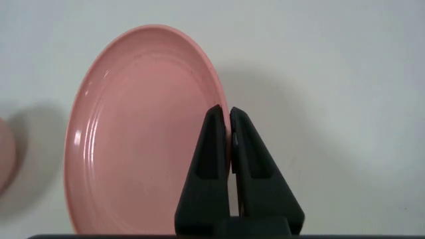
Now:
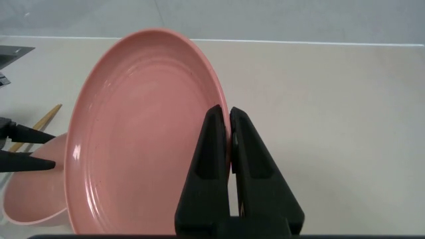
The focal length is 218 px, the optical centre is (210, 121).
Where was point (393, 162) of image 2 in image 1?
[378, 35]
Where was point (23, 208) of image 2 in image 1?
out of view
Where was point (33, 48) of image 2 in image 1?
out of view
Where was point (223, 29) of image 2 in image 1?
out of view
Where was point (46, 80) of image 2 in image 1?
out of view
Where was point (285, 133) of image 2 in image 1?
[229, 31]
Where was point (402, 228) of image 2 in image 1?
[392, 119]
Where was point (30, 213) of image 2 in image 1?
out of view
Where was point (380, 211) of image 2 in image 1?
[362, 105]
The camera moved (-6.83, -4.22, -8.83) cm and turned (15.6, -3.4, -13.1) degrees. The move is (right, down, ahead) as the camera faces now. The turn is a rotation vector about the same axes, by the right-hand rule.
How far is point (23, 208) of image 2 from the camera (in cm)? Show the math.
In image 1: out of view, so can't triangulate
Depth by eye ≈ 30.0 cm
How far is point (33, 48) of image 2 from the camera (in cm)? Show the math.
In image 1: out of view, so can't triangulate
Depth by eye ≈ 86.3 cm
